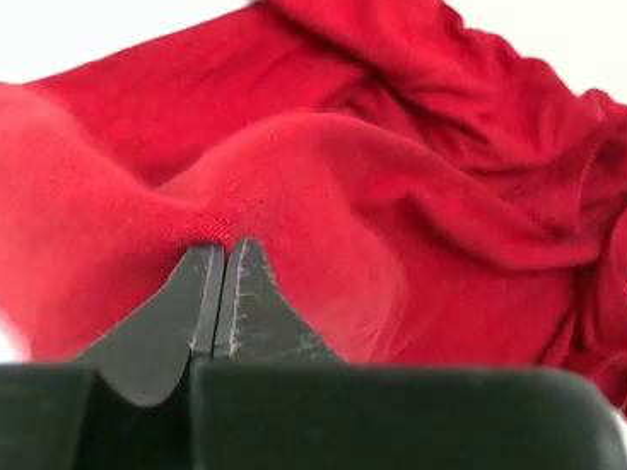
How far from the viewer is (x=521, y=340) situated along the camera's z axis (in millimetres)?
443

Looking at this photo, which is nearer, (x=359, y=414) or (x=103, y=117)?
(x=359, y=414)

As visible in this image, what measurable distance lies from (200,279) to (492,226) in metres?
0.34

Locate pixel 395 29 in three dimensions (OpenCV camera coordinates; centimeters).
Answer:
(5.0, -12.6, 40.9)

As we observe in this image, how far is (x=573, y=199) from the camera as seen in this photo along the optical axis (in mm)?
434

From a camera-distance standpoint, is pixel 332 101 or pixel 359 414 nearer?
pixel 359 414

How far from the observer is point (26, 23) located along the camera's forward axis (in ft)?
1.21

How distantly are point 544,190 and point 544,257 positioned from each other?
42 mm

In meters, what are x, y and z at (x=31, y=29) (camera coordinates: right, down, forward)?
(-0.164, -0.119, 0.370)

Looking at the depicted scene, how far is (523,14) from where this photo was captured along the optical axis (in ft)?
1.47

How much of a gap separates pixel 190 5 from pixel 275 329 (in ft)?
1.12

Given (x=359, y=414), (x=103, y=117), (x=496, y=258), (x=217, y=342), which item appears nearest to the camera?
(x=359, y=414)

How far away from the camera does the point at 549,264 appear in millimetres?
436

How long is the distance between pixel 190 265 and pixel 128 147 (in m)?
0.28

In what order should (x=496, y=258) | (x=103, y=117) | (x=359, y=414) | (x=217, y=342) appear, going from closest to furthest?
(x=359, y=414) → (x=217, y=342) → (x=103, y=117) → (x=496, y=258)

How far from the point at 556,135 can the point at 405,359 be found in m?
0.17

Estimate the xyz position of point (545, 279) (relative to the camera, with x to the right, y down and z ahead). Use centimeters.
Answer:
(14.8, 2.8, 44.6)

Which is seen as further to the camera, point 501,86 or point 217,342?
point 501,86

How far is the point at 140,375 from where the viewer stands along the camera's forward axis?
7.4cm

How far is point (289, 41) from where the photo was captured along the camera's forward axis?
1.340 feet

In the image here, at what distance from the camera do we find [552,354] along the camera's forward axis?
0.44 m

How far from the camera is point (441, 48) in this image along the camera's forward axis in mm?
424
